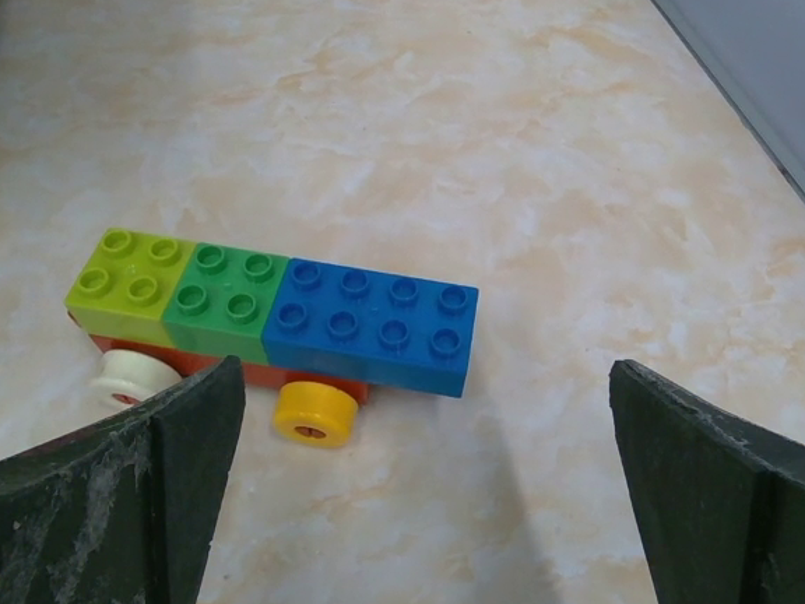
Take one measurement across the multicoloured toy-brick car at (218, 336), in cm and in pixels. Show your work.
True span ≈ 12.8 cm
Edge pixels: (69, 312), (466, 378)
Apparent span = √((466 − 69)² + (378 − 312)²) = 402 px
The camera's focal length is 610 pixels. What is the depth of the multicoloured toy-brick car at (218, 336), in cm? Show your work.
Depth = focal length × true span ÷ apparent span = 610 × 12.8 ÷ 402 = 19.4 cm
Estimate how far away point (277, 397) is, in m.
0.223
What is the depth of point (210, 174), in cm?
28.4
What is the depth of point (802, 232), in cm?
29.0
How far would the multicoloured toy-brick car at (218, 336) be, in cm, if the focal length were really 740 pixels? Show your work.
Depth = focal length × true span ÷ apparent span = 740 × 12.8 ÷ 402 = 23.6 cm
